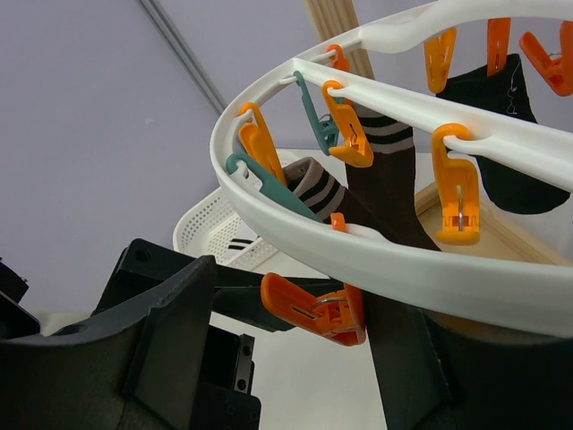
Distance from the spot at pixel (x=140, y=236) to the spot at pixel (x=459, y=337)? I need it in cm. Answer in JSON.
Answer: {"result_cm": 91.9}
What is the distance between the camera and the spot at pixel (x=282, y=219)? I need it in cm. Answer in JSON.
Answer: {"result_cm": 11.0}
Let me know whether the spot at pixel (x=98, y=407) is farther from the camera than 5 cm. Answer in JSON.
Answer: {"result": true}
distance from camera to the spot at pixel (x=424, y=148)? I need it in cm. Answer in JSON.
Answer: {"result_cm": 78.4}
